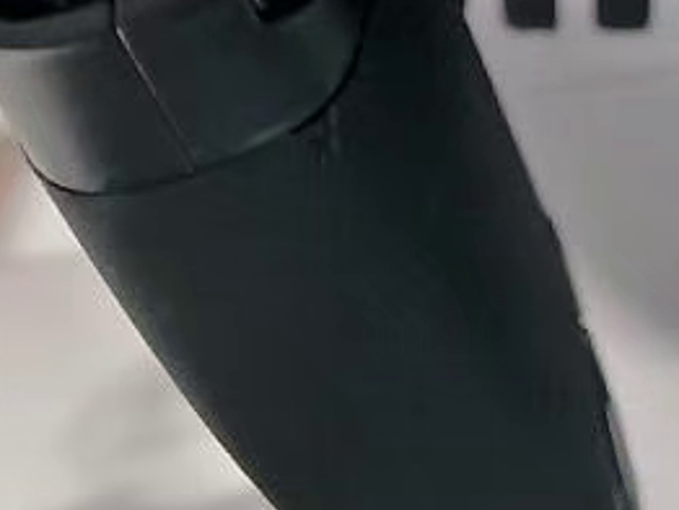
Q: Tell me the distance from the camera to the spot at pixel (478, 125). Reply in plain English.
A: Approximately 69mm.
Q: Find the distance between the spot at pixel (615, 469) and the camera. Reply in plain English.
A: The depth is 96mm.
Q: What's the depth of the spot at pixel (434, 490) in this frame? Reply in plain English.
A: It's roughly 91mm from the lens.
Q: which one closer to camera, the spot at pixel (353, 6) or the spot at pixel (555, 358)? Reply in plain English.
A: The spot at pixel (353, 6) is closer to the camera.
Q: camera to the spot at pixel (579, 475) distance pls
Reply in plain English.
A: I'd say 87mm.
